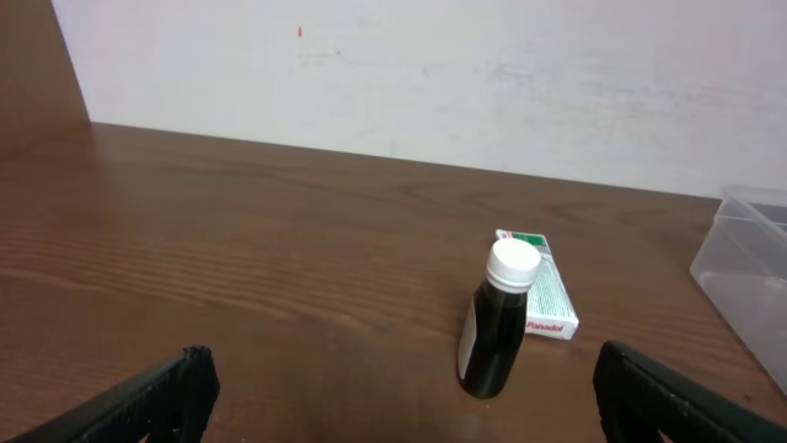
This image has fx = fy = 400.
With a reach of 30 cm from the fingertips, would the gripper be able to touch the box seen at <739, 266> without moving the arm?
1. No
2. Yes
1. No
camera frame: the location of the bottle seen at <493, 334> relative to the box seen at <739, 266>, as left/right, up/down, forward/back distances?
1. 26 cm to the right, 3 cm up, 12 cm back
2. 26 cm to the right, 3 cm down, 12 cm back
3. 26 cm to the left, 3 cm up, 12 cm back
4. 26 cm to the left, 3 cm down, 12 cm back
4. 26 cm to the left, 3 cm down, 12 cm back
